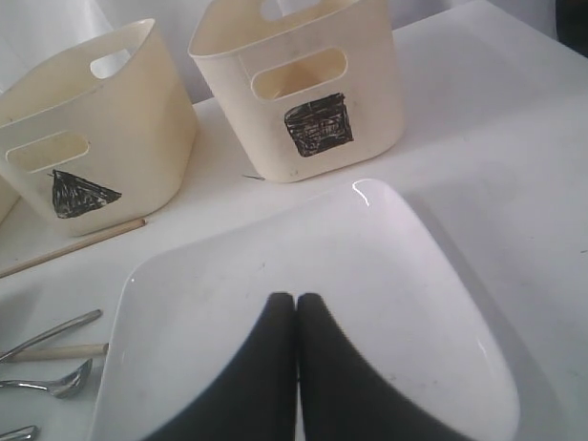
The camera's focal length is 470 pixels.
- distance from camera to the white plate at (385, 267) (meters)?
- Estimated at 0.343 m.
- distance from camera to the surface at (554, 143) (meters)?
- Estimated at 0.383 m.
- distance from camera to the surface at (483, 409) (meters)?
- Estimated at 0.250 m.
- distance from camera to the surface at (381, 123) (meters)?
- Estimated at 0.423 m.
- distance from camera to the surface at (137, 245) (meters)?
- Estimated at 0.481 m.
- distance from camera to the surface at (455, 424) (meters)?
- Estimated at 0.250 m.
